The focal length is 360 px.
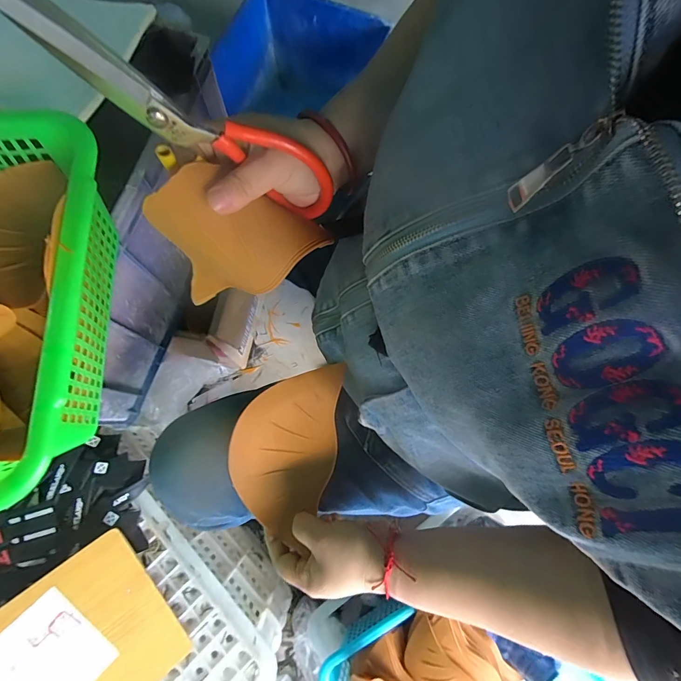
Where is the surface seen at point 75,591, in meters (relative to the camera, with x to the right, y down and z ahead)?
(-0.335, 0.317, 0.457)

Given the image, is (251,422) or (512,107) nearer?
(512,107)

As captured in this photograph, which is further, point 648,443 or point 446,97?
point 446,97

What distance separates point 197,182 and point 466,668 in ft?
2.253

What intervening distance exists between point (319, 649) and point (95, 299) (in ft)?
2.230

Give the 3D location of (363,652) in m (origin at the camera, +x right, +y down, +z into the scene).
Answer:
(0.034, 0.475, 0.550)

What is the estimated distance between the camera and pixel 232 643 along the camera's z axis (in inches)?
19.51

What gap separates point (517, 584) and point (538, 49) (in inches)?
12.82

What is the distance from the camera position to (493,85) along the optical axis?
17.5cm

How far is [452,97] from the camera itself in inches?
7.44

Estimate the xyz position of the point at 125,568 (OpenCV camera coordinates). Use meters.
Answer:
(-0.284, 0.302, 0.479)

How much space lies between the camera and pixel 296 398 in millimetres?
360

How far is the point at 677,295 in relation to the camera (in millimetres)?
120

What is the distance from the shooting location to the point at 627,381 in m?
0.139

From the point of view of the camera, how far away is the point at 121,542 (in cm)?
48.1

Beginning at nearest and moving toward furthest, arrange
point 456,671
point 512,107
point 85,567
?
point 512,107 → point 85,567 → point 456,671

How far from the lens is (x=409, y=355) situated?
0.221 meters

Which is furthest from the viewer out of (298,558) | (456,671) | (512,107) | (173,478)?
(456,671)

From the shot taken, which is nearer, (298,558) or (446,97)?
(446,97)

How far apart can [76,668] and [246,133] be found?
0.629 metres

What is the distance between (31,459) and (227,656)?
44.9cm

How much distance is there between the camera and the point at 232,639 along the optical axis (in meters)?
0.498

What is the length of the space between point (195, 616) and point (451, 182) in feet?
2.023
